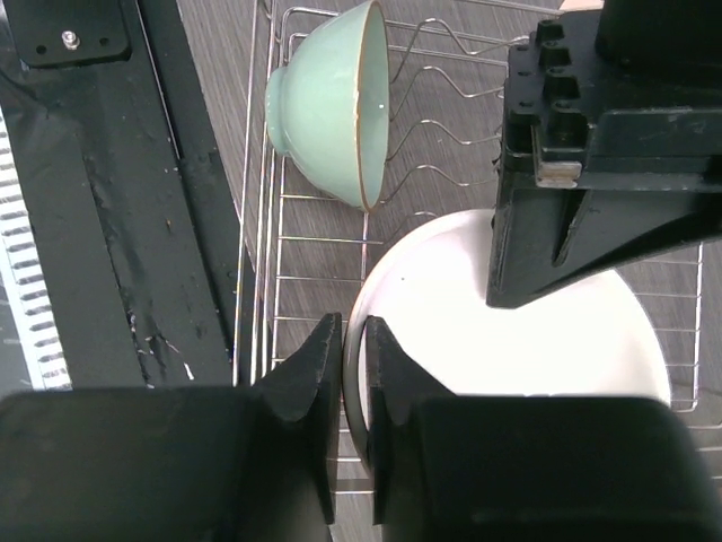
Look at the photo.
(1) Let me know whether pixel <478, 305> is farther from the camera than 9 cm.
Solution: Yes.
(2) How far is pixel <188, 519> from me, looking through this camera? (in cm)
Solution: 3.0
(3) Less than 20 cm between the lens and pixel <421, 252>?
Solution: Yes.
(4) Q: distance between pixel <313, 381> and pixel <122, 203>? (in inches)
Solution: 11.2
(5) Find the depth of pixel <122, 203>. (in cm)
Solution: 31.1
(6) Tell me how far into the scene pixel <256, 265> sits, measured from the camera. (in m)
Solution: 0.329
